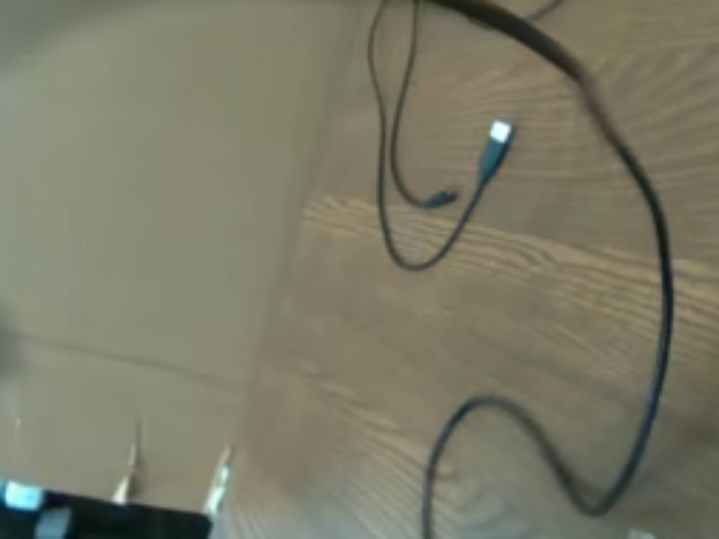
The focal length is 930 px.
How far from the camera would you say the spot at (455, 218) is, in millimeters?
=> 708 mm
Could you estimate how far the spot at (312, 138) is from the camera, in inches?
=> 41.3 in
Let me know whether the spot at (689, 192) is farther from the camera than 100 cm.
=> No
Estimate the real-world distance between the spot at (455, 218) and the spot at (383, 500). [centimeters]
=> 21.8 cm
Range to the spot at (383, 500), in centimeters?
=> 70.6 cm
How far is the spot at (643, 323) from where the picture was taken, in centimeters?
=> 48.8 cm
